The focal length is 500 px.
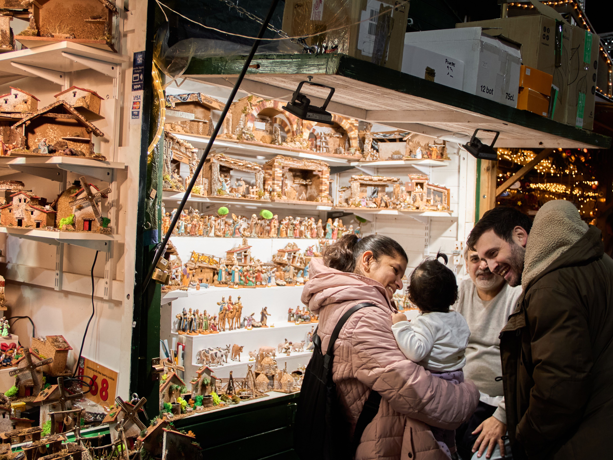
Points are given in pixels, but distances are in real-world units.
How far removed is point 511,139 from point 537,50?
2.08ft

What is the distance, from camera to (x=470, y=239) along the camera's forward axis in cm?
208

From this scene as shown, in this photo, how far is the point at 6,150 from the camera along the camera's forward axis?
2.59 metres

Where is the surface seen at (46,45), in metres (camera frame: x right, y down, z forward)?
(-1.23, -0.87, 2.40)

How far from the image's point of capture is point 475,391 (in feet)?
6.38

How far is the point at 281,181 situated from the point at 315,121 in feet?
7.46

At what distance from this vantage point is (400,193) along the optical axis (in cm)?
513

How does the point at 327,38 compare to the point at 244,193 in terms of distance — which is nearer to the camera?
the point at 327,38

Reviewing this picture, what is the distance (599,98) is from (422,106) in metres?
3.23

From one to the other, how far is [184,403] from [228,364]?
795mm

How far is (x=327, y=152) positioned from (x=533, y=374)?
11.8 ft

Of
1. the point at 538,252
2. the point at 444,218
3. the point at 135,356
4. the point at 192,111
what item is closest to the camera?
the point at 538,252

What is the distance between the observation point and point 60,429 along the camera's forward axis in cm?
231

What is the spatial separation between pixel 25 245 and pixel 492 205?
13.0ft

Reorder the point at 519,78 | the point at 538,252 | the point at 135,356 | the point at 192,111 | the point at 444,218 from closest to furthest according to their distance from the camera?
1. the point at 538,252
2. the point at 135,356
3. the point at 519,78
4. the point at 192,111
5. the point at 444,218

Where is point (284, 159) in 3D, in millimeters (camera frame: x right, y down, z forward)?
(-203, -643, 4559)

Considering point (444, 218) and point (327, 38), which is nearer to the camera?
point (327, 38)

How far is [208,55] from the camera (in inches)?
101

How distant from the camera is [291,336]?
4236 mm

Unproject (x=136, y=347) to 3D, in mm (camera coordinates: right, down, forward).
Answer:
(-827, 570, 2455)

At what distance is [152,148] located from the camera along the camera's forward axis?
2.50 m

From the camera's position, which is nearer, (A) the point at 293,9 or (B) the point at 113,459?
(B) the point at 113,459

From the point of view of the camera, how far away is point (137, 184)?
2.44 metres
